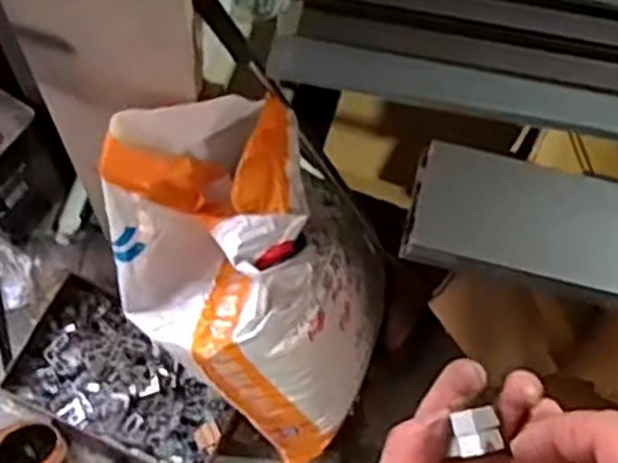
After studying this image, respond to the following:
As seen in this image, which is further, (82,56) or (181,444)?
(181,444)

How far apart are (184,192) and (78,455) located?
0.585 meters

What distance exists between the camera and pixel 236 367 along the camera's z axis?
114.6cm

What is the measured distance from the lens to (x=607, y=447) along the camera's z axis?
1.000 ft

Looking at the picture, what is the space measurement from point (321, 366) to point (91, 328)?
48.7cm

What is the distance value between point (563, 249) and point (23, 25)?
672 mm

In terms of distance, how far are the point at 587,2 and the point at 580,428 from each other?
1.847 ft

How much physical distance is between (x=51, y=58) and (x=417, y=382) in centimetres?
90.4

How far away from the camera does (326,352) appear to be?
1236 millimetres

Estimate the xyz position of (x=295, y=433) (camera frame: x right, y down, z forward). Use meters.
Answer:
(-0.022, 0.330, 1.323)

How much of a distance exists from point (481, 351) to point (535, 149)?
0.980 ft

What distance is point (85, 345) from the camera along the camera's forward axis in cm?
147.7

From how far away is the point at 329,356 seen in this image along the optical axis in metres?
1.254

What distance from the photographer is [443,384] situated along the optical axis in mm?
388

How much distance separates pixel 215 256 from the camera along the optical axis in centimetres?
117.0

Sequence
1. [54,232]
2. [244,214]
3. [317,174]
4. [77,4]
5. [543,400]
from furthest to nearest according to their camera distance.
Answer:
[54,232]
[317,174]
[244,214]
[77,4]
[543,400]

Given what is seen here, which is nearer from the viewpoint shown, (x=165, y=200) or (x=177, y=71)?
(x=177, y=71)

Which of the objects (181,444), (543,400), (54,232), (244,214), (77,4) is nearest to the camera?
(543,400)

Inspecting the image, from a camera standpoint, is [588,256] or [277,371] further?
[277,371]

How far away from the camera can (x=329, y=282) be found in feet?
3.812

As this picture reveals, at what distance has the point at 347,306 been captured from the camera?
1.249m

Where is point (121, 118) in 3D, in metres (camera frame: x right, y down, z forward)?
(-0.227, -0.136, 0.987)

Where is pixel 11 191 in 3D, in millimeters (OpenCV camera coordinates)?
(-536, -73, 1465)
